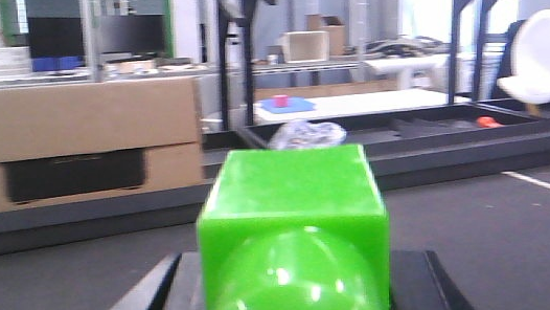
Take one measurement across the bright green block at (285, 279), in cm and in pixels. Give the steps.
Physical span ≈ 3.3 cm
Edges: (203, 280), (389, 278)
Span in the image = √((389 - 203)² + (280 - 278)²) = 186 px
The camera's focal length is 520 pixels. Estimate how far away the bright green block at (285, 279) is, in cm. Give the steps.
Distance = focal length · physical span / span in the image = 520 · 3.3 / 186 = 9.2 cm
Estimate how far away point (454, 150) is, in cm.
115.9
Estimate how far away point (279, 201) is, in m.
0.10
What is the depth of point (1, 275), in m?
0.84
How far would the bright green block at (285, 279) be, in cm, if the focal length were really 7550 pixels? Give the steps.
Distance = focal length · physical span / span in the image = 7550 · 3.3 / 186 = 134.0 cm
